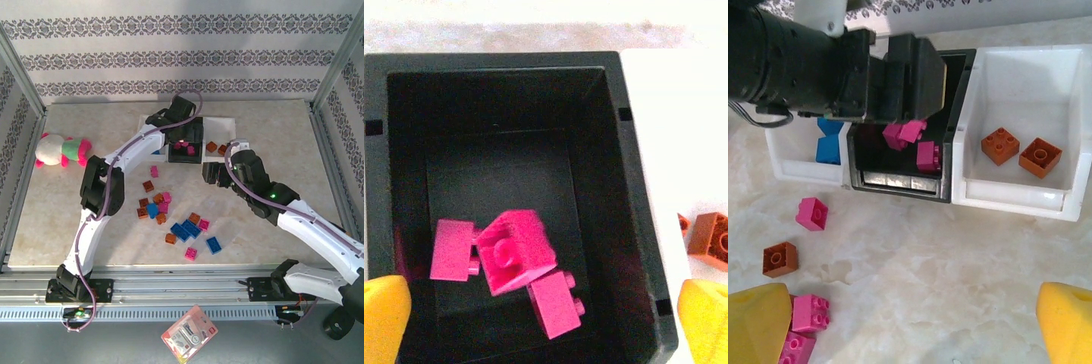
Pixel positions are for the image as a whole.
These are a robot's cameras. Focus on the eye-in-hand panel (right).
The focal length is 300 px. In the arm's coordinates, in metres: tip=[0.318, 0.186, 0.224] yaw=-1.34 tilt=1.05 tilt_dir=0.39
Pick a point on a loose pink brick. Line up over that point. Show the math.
Loose pink brick: at (812, 212)
Going straight down, the gripper lands at: (978, 349)
Error right in the picture ≈ -0.172 m
Error up in the picture ≈ 0.145 m
Picture right, in the arm's axes = (cos(yaw), sin(yaw)) = (cos(-1.34), sin(-1.34)) = (0.229, -0.973)
Picture up, in the arm's axes = (-sin(yaw), cos(yaw)) = (0.973, 0.229)
Move = error right · picture right + error up · picture up = -0.172 · (0.229, -0.973) + 0.145 · (0.973, 0.229) = (0.102, 0.201) m
New position = tip + move = (0.318, 0.186) + (0.102, 0.201) = (0.420, 0.387) m
Distance to move = √(0.102² + 0.201²) = 0.225 m
Lined up already (within 0.02 m)? 0.225 ≥ 0.02, so no
